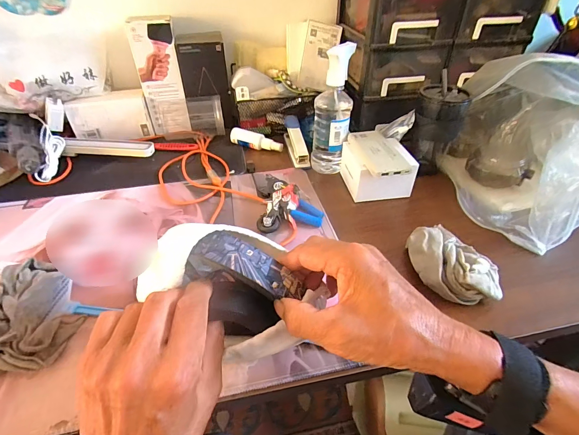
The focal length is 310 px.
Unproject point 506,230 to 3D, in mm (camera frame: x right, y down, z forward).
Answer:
(329, 20, 474)

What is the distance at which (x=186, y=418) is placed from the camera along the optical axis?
0.645ft

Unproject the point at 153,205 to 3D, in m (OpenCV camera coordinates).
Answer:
(-0.233, -0.021, 0.537)

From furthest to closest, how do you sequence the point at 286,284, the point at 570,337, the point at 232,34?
the point at 232,34
the point at 570,337
the point at 286,284

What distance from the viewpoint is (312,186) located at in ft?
1.925

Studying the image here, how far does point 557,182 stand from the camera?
0.429 m

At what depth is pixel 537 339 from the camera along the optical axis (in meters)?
0.629

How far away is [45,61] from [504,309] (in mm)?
1072

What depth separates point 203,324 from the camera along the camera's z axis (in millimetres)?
215

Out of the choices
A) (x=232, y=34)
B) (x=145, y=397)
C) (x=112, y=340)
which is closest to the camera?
(x=145, y=397)

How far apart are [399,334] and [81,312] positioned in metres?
0.369

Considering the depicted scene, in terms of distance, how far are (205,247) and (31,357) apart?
0.769 ft

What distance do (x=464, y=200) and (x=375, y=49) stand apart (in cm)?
32.4

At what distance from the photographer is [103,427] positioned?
0.616ft

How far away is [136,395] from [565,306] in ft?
2.327

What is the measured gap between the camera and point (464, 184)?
0.564 metres

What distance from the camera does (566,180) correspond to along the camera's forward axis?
419mm

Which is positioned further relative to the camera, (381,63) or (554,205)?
(381,63)

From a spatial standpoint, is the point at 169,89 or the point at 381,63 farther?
the point at 169,89

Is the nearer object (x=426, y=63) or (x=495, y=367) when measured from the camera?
(x=495, y=367)

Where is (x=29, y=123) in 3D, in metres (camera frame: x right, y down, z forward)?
(-0.543, -0.195, 0.652)

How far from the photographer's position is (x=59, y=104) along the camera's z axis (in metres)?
0.657

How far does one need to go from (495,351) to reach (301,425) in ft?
3.094
